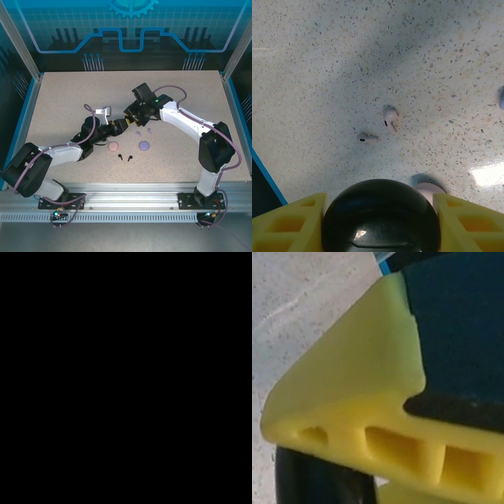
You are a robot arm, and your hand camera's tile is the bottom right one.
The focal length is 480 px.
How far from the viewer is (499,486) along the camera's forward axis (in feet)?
0.263

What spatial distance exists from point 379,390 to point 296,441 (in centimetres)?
2.4

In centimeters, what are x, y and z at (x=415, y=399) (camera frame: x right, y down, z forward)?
(0.6, 0.3, 7.4)

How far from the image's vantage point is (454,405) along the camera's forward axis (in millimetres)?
72

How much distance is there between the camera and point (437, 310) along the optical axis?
0.086 metres

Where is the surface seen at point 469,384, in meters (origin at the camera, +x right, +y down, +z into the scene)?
(0.013, 0.001, 0.072)

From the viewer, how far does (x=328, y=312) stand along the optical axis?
52.8cm

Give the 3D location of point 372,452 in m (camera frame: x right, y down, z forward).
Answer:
(-0.001, 0.014, 0.087)

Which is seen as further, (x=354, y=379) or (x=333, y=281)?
(x=333, y=281)

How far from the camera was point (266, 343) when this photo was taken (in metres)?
0.397

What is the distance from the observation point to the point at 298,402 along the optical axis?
0.089 m

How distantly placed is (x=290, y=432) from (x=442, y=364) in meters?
0.033

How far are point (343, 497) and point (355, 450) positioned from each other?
1.1 centimetres

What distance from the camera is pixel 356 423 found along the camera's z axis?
3.23 inches

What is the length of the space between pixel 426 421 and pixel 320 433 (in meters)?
0.024

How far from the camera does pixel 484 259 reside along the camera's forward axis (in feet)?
0.317

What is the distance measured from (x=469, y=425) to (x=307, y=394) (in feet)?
0.103

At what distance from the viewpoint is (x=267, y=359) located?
0.387 m
